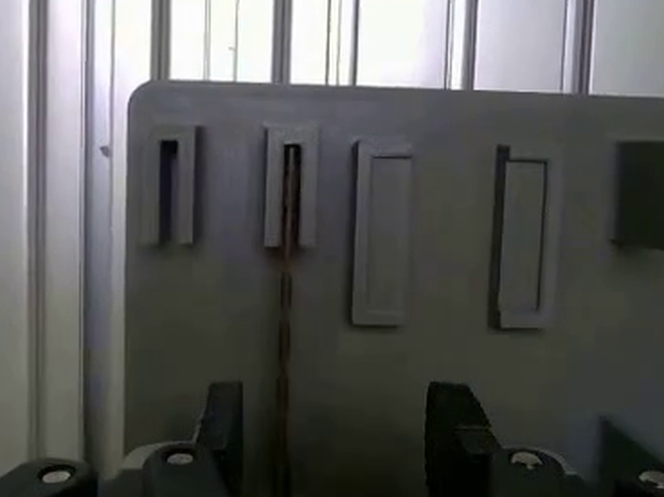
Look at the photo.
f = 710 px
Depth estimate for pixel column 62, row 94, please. 0.225 meters
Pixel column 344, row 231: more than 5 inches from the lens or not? yes
